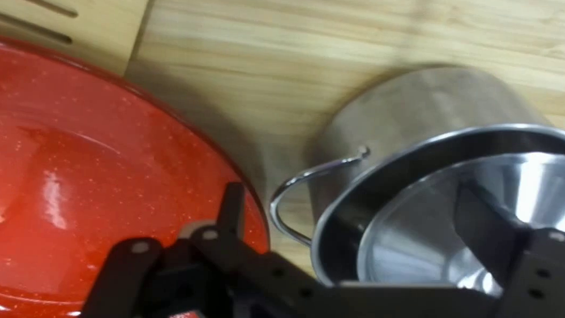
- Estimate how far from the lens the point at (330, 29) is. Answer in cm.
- Around 16.2 cm
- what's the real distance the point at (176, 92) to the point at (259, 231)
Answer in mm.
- Around 89 mm
